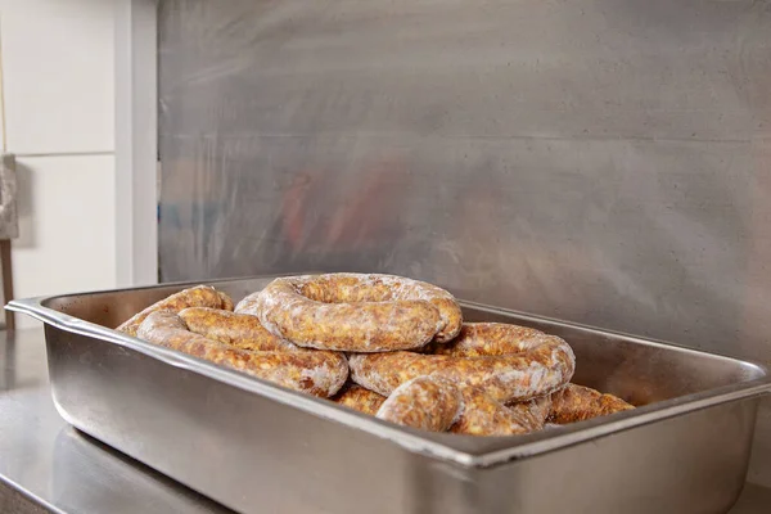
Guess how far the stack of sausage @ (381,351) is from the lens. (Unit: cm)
Roughly 113 centimeters.
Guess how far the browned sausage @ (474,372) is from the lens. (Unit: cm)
Roughly 109 centimeters.
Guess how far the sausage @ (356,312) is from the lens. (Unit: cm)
Roughly 112 centimeters.
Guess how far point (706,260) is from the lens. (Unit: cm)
Roughly 128 centimeters.
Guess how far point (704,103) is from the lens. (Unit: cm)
Roughly 128 centimeters.
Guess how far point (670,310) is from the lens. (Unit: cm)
Roughly 132 centimeters.
